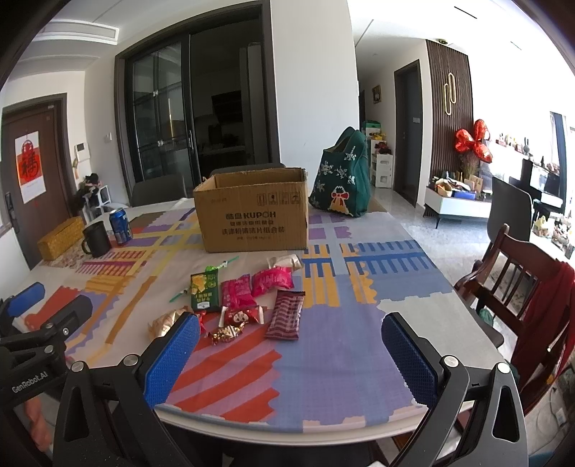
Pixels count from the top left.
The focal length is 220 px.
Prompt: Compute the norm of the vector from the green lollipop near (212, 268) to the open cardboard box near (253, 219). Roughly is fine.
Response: 13 centimeters.

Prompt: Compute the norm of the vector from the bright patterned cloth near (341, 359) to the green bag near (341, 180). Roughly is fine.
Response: 46 centimeters.

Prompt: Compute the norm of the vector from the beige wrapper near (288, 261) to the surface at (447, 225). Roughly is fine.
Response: 261 centimeters.

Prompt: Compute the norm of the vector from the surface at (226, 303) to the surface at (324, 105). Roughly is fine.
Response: 153 centimeters.

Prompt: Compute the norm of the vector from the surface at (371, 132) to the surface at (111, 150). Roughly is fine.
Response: 402 centimeters.

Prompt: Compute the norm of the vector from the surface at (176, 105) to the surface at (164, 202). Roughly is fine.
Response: 118 centimeters.

